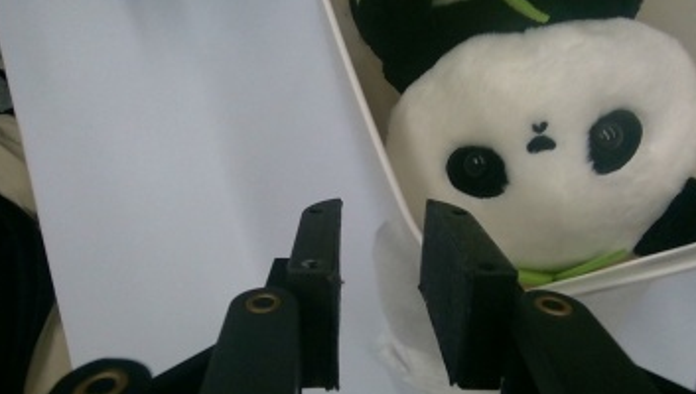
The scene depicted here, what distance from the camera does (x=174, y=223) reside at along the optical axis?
28.3 cm

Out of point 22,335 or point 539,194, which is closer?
point 539,194

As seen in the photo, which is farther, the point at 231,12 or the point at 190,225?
the point at 231,12

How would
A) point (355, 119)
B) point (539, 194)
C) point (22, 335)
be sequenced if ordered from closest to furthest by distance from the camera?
point (539, 194), point (355, 119), point (22, 335)

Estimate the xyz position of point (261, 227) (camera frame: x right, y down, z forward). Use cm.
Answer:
(-5.7, 2.0, 27.9)

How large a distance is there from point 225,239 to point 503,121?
0.19 meters

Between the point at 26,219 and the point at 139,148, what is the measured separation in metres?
0.19

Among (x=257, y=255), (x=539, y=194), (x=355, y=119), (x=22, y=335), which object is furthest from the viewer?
(x=22, y=335)

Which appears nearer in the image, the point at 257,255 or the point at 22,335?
the point at 257,255

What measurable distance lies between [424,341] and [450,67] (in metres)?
0.15

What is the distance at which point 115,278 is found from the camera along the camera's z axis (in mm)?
275

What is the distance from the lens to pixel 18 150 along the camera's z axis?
1.339 feet

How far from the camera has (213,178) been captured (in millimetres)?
291

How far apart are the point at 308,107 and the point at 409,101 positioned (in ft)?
0.40

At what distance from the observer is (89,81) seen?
0.32 meters

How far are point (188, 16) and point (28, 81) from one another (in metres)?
0.13

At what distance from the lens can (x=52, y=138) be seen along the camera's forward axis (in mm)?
308

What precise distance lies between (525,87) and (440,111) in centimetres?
3.5

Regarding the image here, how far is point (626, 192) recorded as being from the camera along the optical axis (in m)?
0.16

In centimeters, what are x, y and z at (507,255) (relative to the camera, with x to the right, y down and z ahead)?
(6.6, 2.4, 17.9)

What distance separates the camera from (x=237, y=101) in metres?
0.31

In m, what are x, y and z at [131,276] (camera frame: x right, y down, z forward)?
(-0.141, 0.052, 0.275)

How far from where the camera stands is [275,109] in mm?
303
